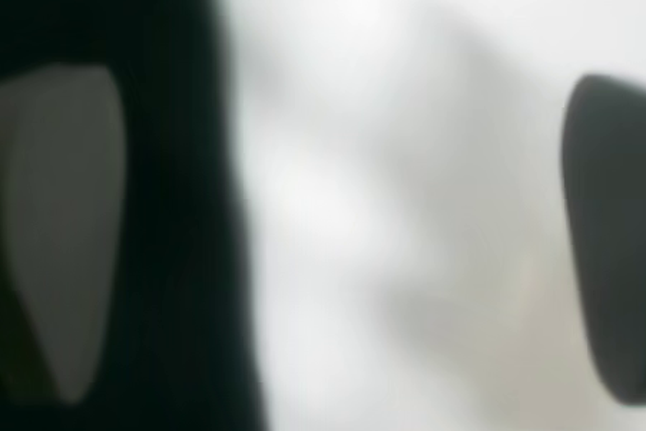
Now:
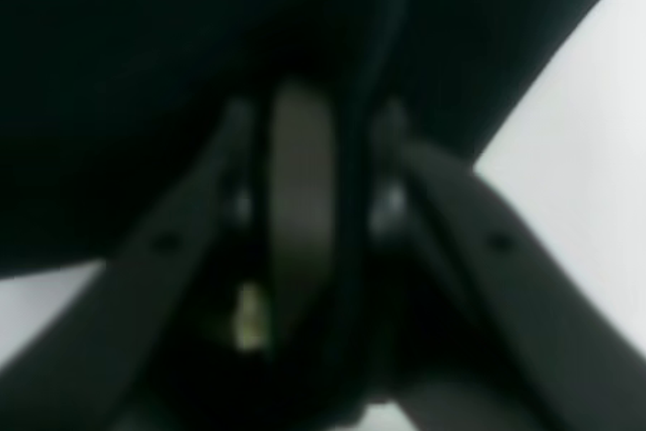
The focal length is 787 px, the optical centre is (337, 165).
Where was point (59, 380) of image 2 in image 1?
on the gripper
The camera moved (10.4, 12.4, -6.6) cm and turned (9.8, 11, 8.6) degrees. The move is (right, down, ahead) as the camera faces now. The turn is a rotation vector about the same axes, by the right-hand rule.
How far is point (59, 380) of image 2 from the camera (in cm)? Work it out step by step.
In image 1: it moves with the camera, so can't triangulate
Estimated depth ≈ 6.5 cm
